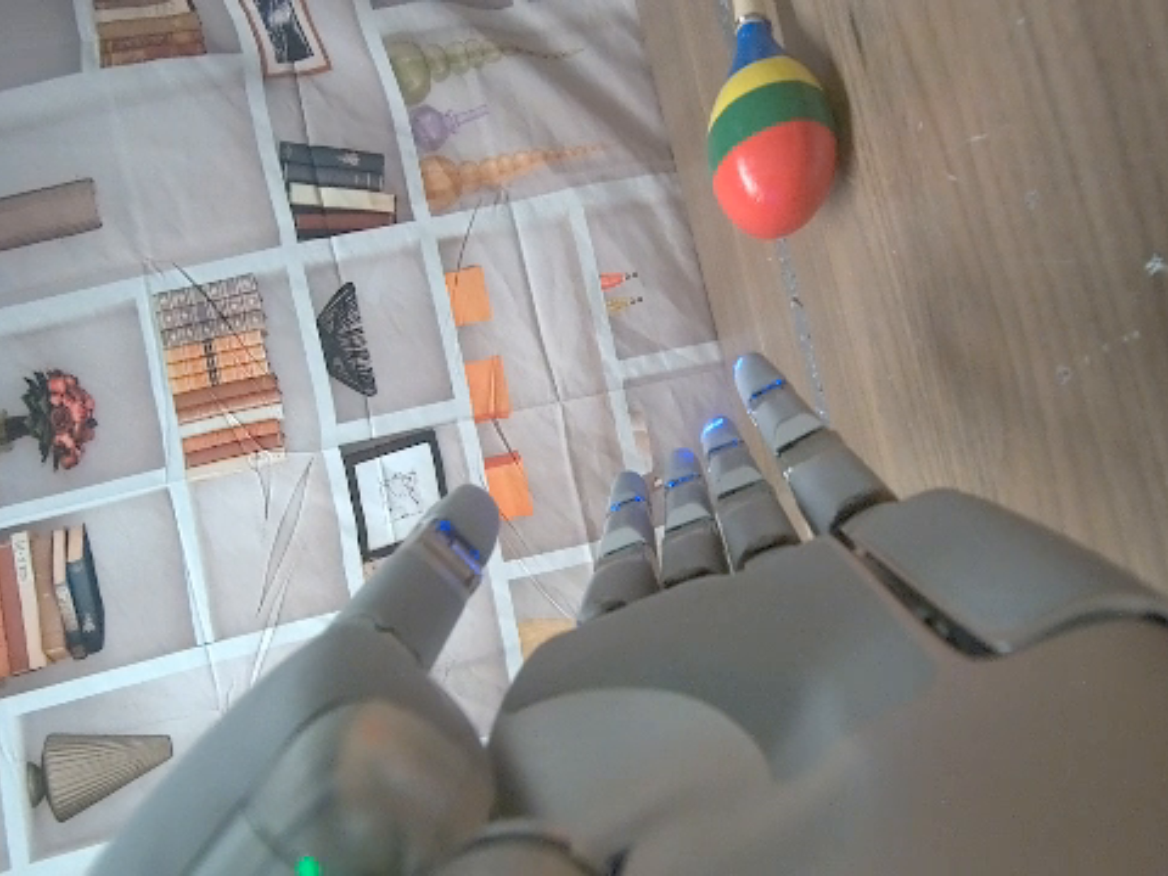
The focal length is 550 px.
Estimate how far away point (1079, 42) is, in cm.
12.6
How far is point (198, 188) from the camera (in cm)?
56.4
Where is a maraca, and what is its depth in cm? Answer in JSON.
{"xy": [770, 142], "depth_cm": 21.9}
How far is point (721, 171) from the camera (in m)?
0.234
